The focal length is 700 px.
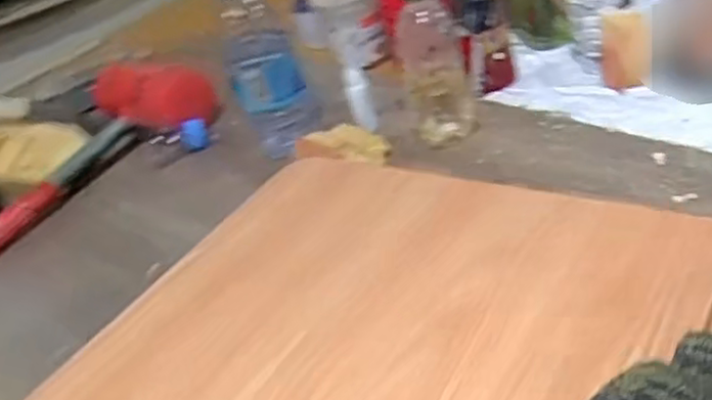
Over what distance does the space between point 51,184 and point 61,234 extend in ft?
0.21

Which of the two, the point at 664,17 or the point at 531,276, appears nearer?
the point at 531,276

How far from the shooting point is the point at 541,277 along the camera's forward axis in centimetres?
44.5

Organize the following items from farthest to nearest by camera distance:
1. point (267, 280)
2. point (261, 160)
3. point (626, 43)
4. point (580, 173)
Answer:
point (261, 160)
point (626, 43)
point (580, 173)
point (267, 280)

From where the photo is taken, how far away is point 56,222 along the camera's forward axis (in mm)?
763

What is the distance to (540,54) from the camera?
2.653 ft

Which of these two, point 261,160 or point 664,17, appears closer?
point 664,17

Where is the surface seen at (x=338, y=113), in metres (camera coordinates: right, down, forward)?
(-0.016, -0.097, 0.809)

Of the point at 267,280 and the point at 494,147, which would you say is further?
the point at 494,147

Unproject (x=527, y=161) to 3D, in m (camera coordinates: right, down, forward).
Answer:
(0.160, -0.036, 0.638)

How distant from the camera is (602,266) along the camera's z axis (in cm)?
44.1

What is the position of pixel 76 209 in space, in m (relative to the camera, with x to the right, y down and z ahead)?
(-0.278, 0.011, 0.769)

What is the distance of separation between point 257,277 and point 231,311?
0.03 m

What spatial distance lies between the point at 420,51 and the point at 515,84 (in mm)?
180

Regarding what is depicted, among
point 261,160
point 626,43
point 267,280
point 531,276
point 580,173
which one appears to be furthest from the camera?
point 261,160

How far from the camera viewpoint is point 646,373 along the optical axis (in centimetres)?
29.2

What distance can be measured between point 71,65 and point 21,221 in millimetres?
488

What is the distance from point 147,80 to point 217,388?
1.465ft

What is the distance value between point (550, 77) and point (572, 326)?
42.4 centimetres

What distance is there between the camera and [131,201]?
758 millimetres

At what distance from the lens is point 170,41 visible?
1.17 meters

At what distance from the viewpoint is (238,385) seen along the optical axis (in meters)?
0.45

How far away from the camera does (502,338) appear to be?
1.365 ft
